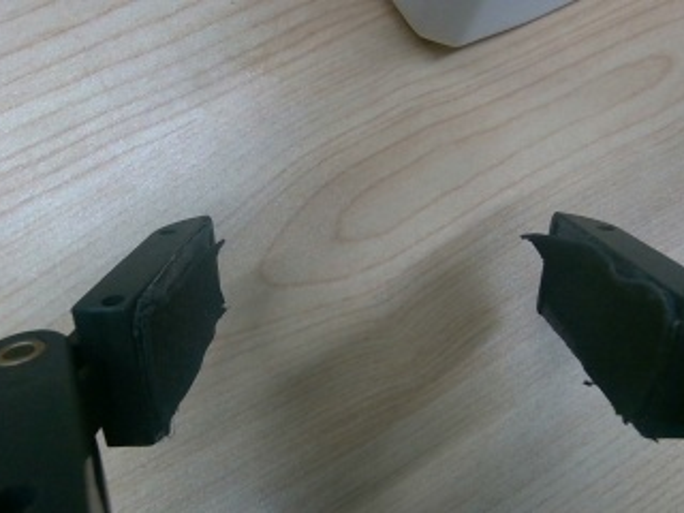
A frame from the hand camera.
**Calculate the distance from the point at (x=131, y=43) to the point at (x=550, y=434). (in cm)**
14.8 cm

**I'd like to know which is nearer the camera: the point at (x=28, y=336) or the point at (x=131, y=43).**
the point at (x=28, y=336)

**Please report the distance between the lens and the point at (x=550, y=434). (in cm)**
11.6 cm

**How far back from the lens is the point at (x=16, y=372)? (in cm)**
6.2 cm

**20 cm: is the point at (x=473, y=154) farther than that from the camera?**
no

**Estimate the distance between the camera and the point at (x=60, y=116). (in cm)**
11.9 cm

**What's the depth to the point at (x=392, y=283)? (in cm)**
11.8 cm

